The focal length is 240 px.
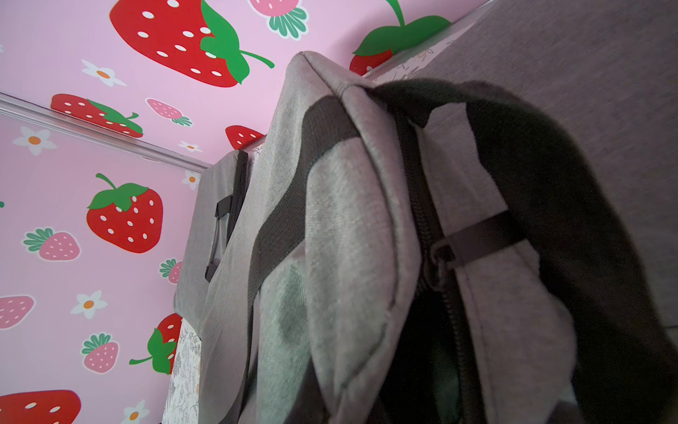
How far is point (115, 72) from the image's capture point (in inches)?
17.05

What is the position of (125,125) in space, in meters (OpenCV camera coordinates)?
(-0.544, -0.200, 0.618)

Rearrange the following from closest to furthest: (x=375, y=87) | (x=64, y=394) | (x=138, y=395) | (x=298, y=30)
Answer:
1. (x=375, y=87)
2. (x=298, y=30)
3. (x=64, y=394)
4. (x=138, y=395)

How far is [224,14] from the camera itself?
1.004ft

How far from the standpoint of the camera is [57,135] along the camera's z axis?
59.4cm

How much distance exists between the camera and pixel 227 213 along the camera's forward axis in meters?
0.523

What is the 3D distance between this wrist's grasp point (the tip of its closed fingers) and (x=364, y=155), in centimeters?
6.9

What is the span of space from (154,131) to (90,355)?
561 millimetres

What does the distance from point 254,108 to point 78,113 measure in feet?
1.527

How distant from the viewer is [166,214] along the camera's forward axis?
74.4 cm

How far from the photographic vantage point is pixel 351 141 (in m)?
0.083

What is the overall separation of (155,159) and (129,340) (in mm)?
489

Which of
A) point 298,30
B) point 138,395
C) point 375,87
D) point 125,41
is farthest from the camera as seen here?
point 138,395

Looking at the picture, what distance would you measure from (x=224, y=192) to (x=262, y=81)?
0.836ft

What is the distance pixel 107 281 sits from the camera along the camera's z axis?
639 millimetres

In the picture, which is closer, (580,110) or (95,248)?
(580,110)

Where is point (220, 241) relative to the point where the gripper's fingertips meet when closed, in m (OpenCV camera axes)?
(-0.257, 0.018, 0.436)

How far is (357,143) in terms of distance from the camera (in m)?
0.083

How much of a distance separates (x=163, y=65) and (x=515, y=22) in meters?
0.495

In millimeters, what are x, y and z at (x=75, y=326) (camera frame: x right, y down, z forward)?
(-648, 277, 593)

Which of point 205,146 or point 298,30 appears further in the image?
point 205,146

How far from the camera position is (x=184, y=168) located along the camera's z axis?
2.578 ft

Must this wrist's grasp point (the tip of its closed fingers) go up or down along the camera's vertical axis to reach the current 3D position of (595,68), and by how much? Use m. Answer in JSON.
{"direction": "up", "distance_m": 0.129}

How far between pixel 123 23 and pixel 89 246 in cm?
55.8

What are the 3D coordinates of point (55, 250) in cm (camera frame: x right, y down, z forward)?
(-68.2, 9.7, 57.9)

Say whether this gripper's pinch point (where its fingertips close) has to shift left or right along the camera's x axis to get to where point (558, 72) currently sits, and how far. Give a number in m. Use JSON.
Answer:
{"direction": "right", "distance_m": 0.146}

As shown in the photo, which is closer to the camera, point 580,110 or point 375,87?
point 375,87
